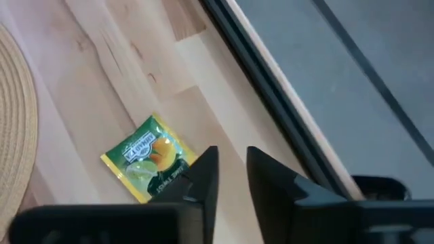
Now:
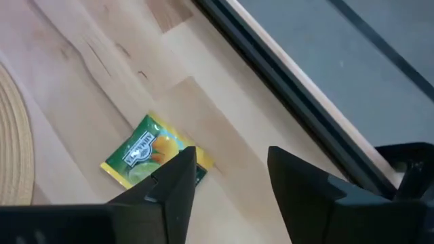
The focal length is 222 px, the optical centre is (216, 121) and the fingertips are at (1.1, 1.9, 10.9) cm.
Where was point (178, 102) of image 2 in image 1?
[182, 108]
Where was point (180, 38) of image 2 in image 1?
[191, 49]
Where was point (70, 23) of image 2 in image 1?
[89, 16]
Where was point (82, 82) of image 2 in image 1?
[93, 75]
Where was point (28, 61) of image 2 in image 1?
[43, 46]
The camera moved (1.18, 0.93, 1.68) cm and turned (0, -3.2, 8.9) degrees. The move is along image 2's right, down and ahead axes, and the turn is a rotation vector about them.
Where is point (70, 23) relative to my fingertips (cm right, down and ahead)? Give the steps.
Match in image 1: (89, 16)
Lens distortion: small
With the camera's turn undone = (89, 16) rotated by (0, 3.2, -8.9) degrees = (91, 39)
Disparity in x = 91 - 70 = 21 px
Pixels from centre = 91 - 216 = -125 px
Depth = (focal length * move right - pixels from centre * move ahead) / disparity = (222 * 1.18 - (-125) * 1.68) / 21 = (261.96 - (-210)) / 21 = 471.96 / 21 = 22.5 cm
Right of the camera: about -15.0 cm
Down from the camera: about -10.1 cm
From the fingertips = (right, down, depth) - fingertips = (-15.0, -10.1, 22.5) - (1.1, 1.9, 10.9) = (-16.1, -12.0, 11.6) cm
Between the fingers? no
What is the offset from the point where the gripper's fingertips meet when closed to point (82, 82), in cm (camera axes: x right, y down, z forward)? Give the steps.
Match in image 1: (93, 75)
Lens distortion: small
With the camera's turn undone = (93, 75) rotated by (0, 3.2, -8.9) degrees = (103, 94)
Disparity in x = 103 - 82 = 21 px
Pixels from centre = 103 - 216 = -113 px
Depth = (focal length * move right - pixels from centre * move ahead) / disparity = (222 * 1.18 - (-113) * 1.68) / 21 = (261.96 - (-189.84)) / 21 = 451.8 / 21 = 21.5 cm
Right of the camera = (x - centre x) * depth / focal length = (82 - 216) * 21.5 / 222 = -13.0 cm
Down from the camera = (y - centre y) * depth / focal length = (82 - 121) * 21.5 / 222 = -3.8 cm
From the fingertips = (right, down, depth) - fingertips = (-13.0, -3.8, 21.5) - (1.1, 1.9, 10.9) = (-14.1, -5.7, 10.6) cm
Between the fingers? no
